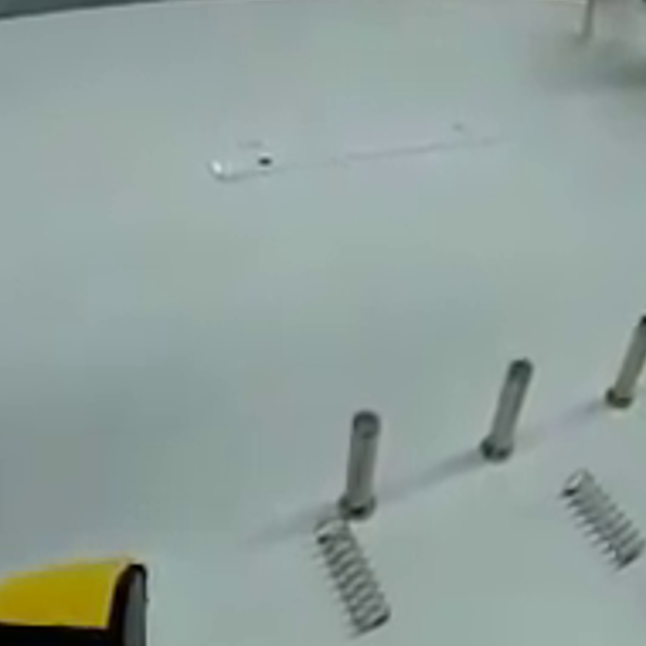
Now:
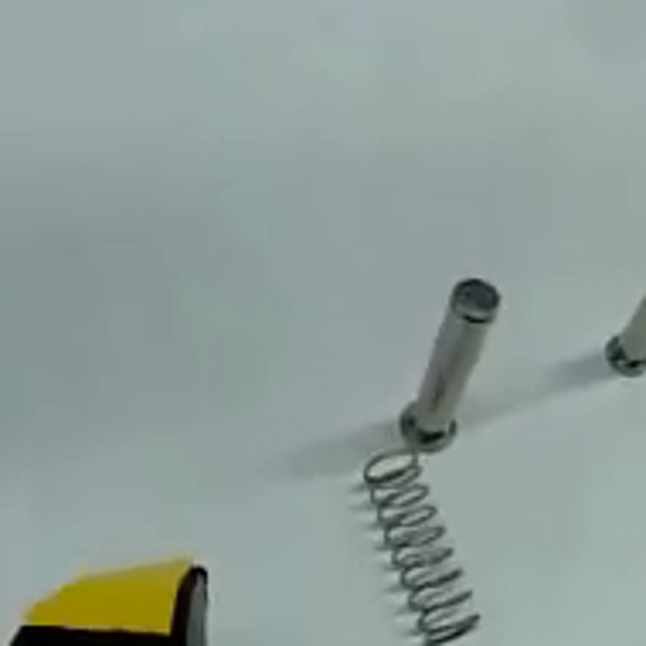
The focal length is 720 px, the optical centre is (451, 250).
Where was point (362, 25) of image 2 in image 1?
[302, 215]
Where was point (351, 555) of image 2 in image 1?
[308, 589]
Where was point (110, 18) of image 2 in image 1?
[109, 226]
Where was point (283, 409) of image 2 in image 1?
[261, 501]
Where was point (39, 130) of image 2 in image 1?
[72, 322]
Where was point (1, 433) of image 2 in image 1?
[81, 527]
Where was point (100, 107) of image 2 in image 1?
[114, 302]
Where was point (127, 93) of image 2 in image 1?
[132, 290]
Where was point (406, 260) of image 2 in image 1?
[338, 398]
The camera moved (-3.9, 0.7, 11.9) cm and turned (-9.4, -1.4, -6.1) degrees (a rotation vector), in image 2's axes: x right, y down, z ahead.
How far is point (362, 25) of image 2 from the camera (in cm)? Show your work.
In image 1: (302, 215)
Lens distortion: too large to triangulate
Estimated depth ~ 39.5 cm
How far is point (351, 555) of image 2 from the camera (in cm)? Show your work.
In image 1: (308, 589)
Lens distortion: too large to triangulate
Estimated depth ~ 17.2 cm
